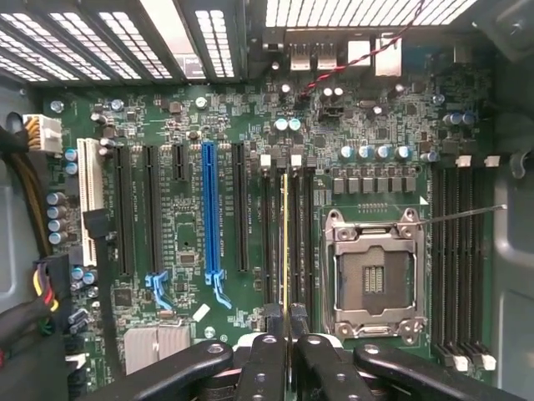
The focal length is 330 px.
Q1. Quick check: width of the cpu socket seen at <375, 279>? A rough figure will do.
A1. 8 cm.

